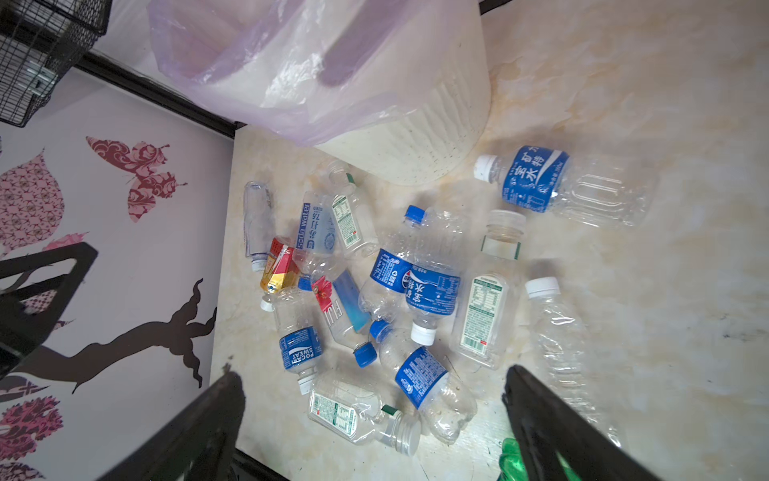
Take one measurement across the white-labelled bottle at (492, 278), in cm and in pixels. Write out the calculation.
Physical span ≈ 16.0 cm
Edges: (473, 360), (509, 211)
Span in pixels = √((509 − 473)² + (360 − 211)²) = 153 px
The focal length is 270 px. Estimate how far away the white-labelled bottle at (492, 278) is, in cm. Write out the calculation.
Distance = focal length × physical span ÷ span in pixels = 270 × 16.0 ÷ 153 = 28.2 cm
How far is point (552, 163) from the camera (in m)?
0.28
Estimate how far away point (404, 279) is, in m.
0.37
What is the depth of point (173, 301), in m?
0.66
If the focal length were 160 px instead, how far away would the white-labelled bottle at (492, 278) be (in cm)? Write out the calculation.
Distance = focal length × physical span ÷ span in pixels = 160 × 16.0 ÷ 153 = 16.7 cm
